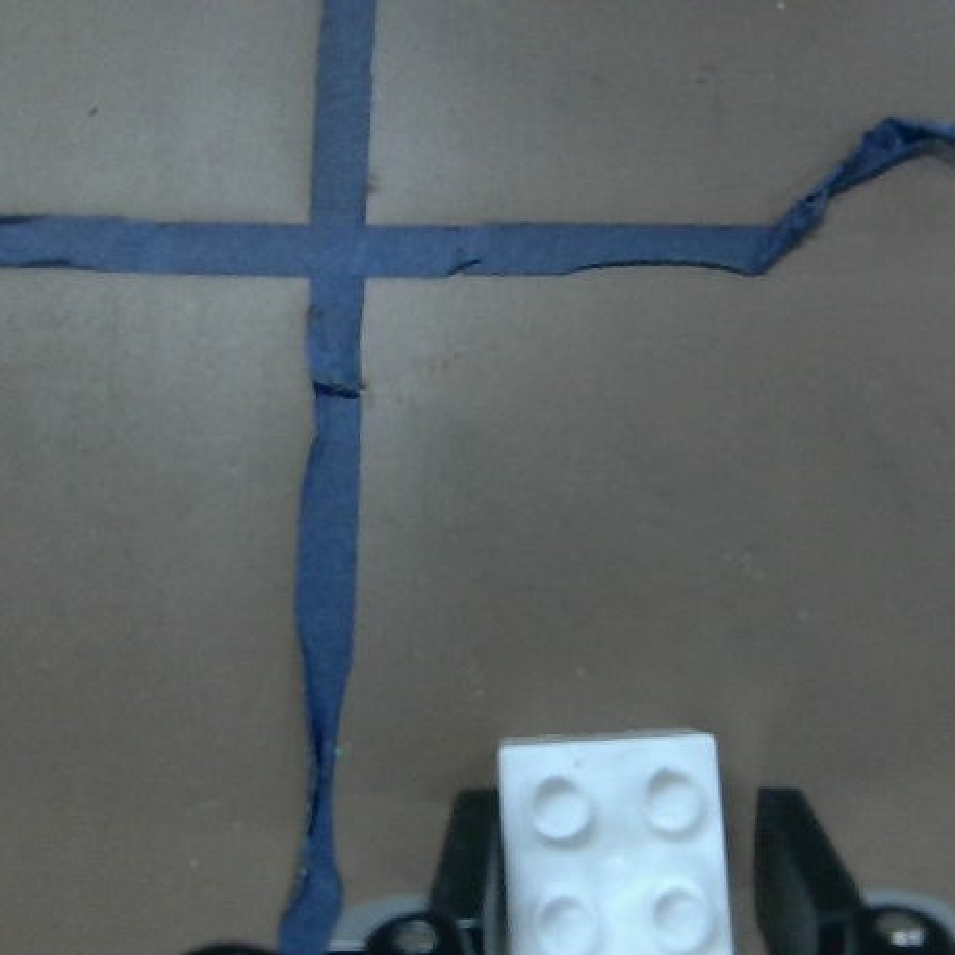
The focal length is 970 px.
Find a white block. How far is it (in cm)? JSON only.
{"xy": [610, 816], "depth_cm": 13.7}
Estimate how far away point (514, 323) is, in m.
0.17
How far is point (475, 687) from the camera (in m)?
0.16
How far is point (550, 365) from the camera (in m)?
0.17
